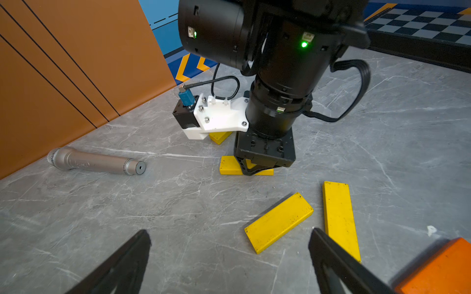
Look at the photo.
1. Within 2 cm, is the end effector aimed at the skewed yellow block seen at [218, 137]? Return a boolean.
false
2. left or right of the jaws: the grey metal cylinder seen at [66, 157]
left
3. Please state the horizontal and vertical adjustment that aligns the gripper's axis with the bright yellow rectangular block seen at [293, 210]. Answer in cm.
right: 8.4 cm, down: 8.7 cm
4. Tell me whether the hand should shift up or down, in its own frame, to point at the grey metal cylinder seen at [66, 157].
down
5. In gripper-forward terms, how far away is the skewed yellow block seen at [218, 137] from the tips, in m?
0.239 m
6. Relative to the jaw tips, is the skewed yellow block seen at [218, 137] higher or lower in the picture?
higher
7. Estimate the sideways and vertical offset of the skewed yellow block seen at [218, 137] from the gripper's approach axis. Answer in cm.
left: 2.4 cm, down: 5.1 cm
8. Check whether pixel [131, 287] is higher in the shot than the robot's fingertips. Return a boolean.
false
